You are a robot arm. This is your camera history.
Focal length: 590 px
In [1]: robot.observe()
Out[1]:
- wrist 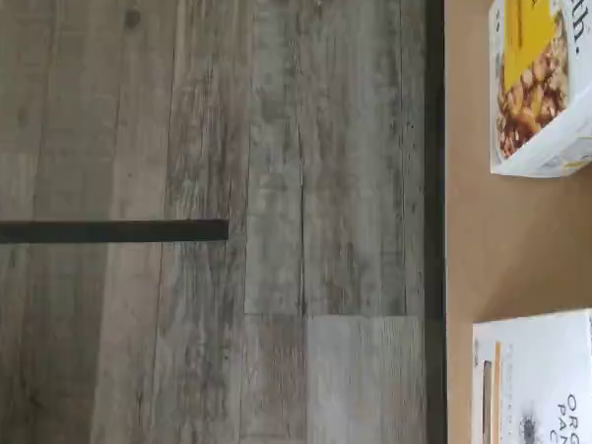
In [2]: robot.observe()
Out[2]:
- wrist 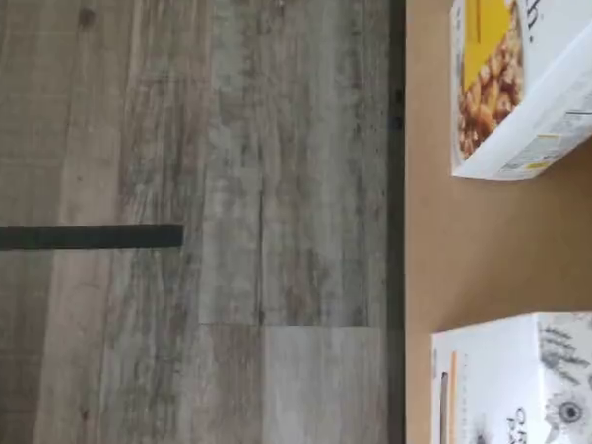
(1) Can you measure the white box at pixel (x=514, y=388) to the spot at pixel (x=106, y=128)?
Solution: 394 mm
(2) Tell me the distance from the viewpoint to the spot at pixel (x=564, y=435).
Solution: 207 mm
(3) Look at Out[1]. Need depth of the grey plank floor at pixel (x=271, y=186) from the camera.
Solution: 515 mm
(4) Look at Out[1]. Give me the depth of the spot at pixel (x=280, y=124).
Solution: 526 mm
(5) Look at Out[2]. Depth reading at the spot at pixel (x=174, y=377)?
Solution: 457 mm
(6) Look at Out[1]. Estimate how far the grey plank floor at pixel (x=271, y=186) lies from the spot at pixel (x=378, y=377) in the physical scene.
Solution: 184 mm
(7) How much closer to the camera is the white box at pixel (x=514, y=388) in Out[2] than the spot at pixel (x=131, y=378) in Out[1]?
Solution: 253 mm
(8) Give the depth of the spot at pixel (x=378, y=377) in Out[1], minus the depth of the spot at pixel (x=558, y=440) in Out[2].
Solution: 277 mm
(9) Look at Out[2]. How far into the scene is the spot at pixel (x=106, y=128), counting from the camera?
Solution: 506 mm
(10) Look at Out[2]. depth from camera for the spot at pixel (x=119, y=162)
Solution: 499 mm
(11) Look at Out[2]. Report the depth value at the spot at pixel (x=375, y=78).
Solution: 519 mm
